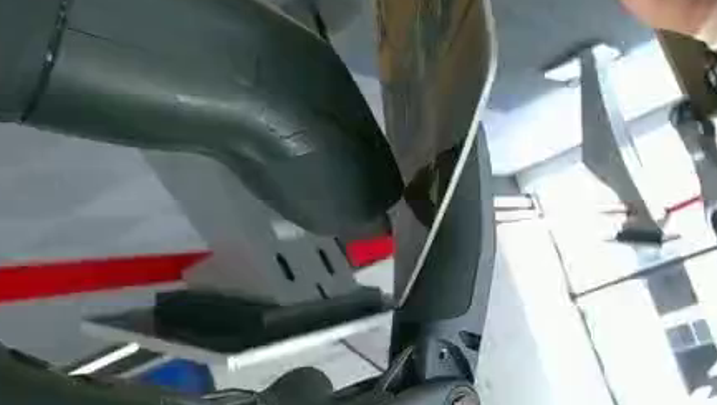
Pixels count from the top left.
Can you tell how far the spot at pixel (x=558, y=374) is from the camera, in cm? That's 509.1 centimetres.
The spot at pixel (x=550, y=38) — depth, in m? About 3.177 metres.
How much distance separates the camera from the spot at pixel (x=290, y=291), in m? It's about 1.051 metres away.
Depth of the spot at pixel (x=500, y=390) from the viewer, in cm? Approximately 502.9 centimetres.
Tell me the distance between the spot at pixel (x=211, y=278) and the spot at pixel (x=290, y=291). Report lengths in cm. The distance is about 13.6 centimetres.
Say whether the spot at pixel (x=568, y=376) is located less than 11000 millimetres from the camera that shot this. Yes.
